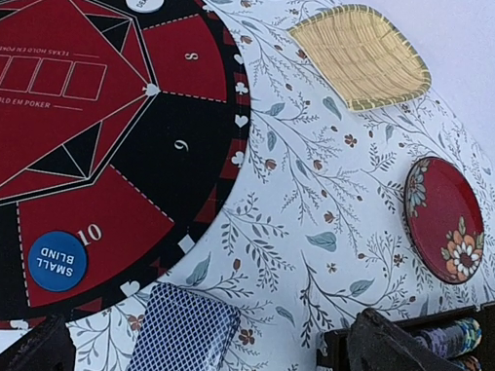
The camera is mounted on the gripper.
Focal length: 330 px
Estimate how far the basket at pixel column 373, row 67 sits to the left or right of the gripper tips.
a. left by 23.1 centimetres b. right by 23.1 centimetres
Answer: b
Find the distance between the basket and the camera.
a. 58.6 centimetres b. 28.2 centimetres c. 40.7 centimetres d. 19.6 centimetres
Answer: c
how much up/down does the arm need to go, in the gripper's frame, to face the basket straight on
a. up by 3.6 centimetres b. down by 3.6 centimetres
Answer: a
